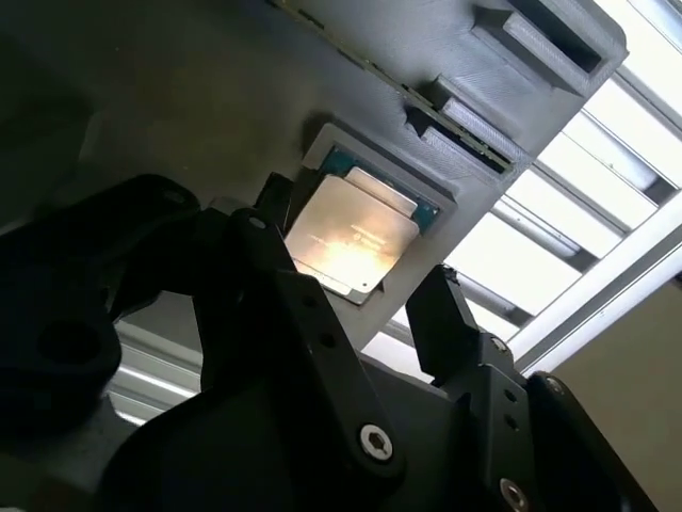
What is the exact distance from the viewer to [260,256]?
4.03 inches

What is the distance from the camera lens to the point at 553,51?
0.384ft

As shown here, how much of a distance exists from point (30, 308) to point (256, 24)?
11.1cm

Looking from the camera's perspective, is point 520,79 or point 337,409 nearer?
point 337,409

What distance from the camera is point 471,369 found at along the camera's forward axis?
106mm

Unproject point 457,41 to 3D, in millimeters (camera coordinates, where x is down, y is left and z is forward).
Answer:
(-69, -38, 135)

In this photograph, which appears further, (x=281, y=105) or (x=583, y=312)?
(x=583, y=312)

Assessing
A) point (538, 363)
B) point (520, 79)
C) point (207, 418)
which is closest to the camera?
point (207, 418)

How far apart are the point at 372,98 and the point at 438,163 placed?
1.35 inches

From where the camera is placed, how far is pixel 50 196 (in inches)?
6.34

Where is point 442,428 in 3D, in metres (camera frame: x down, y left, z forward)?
(0.034, -0.020, 0.083)

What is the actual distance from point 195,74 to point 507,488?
144 mm

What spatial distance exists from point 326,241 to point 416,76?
0.215 ft

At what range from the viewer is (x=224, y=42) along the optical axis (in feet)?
0.445

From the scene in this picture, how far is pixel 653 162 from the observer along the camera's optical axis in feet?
0.548

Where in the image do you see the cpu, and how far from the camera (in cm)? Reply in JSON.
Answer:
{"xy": [352, 240], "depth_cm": 15.9}

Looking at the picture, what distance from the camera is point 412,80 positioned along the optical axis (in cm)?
14.2

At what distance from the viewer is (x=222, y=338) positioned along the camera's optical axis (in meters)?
0.095
